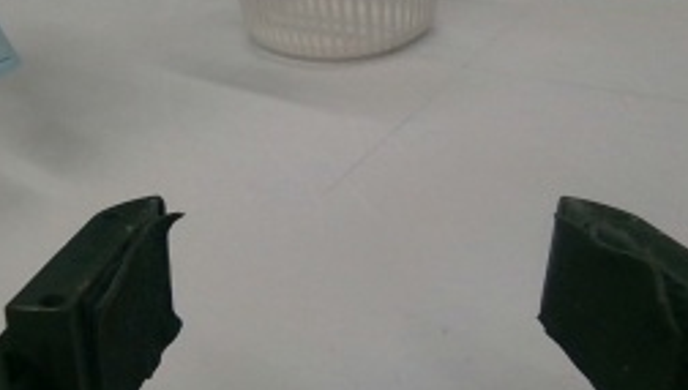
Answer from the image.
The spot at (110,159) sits 29 centimeters from the camera.
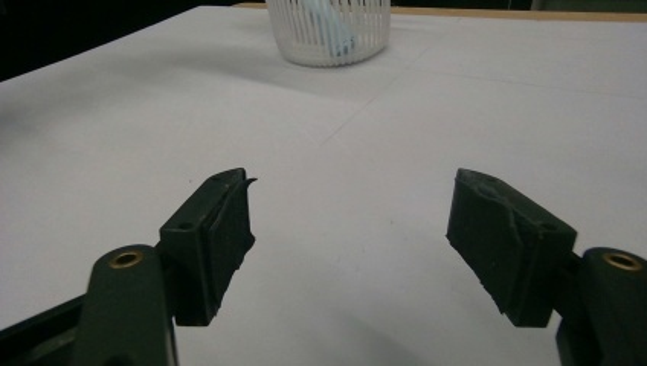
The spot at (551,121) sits 22 centimeters from the camera.
